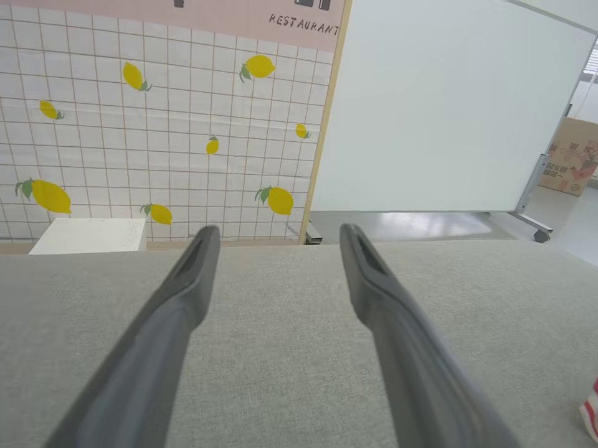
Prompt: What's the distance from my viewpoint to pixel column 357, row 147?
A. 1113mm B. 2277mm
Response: A

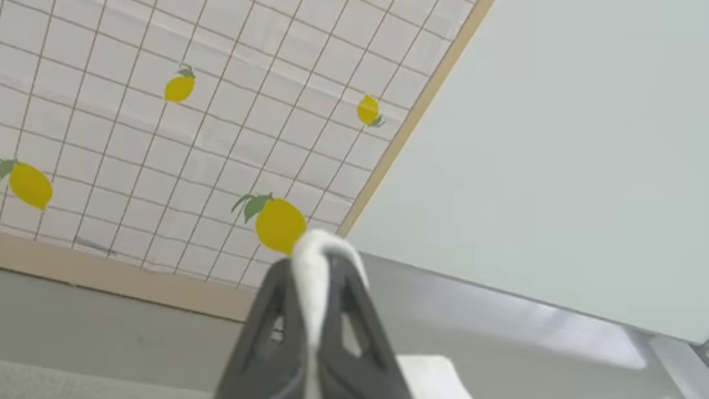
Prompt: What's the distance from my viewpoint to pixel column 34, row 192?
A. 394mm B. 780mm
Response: B

